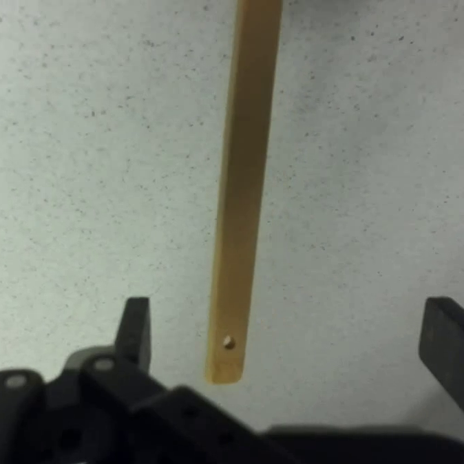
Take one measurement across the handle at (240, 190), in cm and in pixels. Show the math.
Real size: about 1.4 cm
Edge pixels: (219, 189), (262, 193)
Size in pixels = sqrt((262 - 219)^2 + (193 - 189)^2) = 43 px
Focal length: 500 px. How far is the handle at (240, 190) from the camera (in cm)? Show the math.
Depth = focal length * real size / size in pixels = 500 * 1.4 / 43 = 16.3 cm
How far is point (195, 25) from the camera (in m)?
0.264
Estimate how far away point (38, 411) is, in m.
0.105
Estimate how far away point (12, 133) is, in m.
0.288
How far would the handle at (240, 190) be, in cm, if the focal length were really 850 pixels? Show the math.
Depth = focal length * real size / size in pixels = 850 * 1.4 / 43 = 27.7 cm
